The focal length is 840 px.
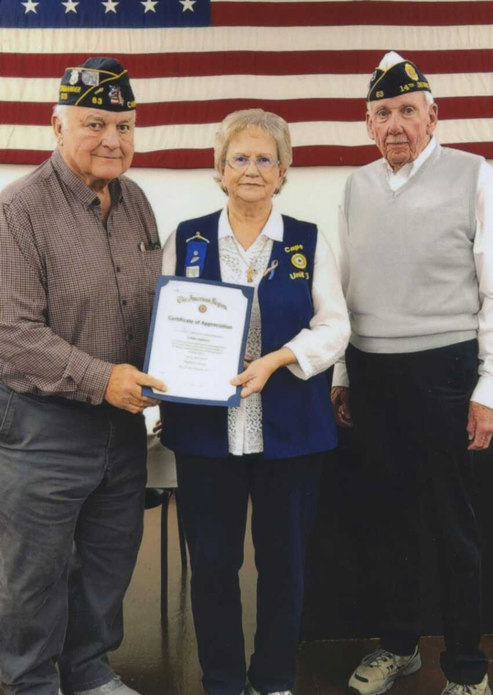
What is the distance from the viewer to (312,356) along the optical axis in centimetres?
211

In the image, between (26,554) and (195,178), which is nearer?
(26,554)

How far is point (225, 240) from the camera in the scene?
220 cm

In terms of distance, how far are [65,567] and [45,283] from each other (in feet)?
2.48

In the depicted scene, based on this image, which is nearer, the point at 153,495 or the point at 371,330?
the point at 371,330

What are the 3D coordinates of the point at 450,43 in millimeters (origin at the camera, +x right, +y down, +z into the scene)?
(1126, -1681, 4641)

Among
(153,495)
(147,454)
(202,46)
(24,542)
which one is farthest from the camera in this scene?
(202,46)

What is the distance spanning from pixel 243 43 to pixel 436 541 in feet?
10.3

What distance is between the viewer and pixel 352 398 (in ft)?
8.22

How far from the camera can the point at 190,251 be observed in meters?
2.21

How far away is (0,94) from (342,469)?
3072 mm

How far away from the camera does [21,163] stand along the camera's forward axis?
4.63 metres

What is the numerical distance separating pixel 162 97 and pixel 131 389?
2976 mm

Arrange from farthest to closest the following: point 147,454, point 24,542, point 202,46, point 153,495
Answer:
1. point 202,46
2. point 153,495
3. point 147,454
4. point 24,542

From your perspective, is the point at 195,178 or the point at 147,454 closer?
the point at 147,454

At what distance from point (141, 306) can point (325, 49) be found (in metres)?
2.95

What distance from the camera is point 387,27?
4.61 meters

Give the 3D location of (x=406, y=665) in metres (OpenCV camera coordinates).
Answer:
(0.50, 1.00, 2.63)

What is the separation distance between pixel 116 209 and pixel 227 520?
2.85 ft

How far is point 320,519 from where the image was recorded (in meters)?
2.77

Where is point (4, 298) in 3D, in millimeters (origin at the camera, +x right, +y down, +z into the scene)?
(-579, -117, 2010)

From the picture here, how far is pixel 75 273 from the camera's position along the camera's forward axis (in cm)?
206

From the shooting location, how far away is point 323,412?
2229 mm
